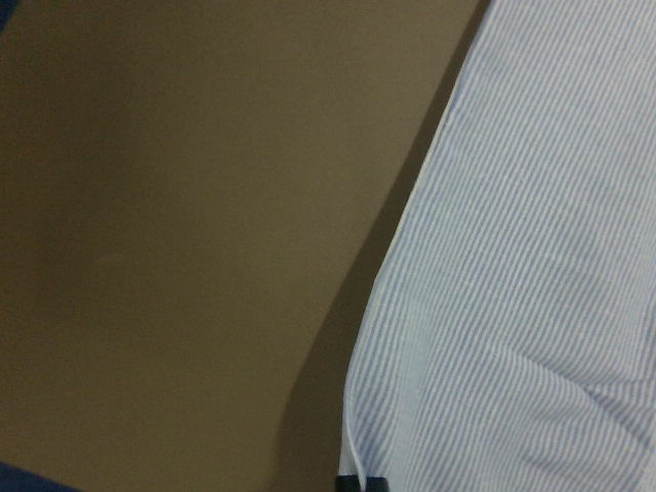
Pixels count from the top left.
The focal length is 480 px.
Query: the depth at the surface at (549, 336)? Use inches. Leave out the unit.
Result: 7.2
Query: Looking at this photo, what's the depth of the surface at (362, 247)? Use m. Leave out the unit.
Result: 0.173
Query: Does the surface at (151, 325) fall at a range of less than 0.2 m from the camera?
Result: Yes.
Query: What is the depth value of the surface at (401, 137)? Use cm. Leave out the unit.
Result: 17.7
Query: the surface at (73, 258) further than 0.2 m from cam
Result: No.
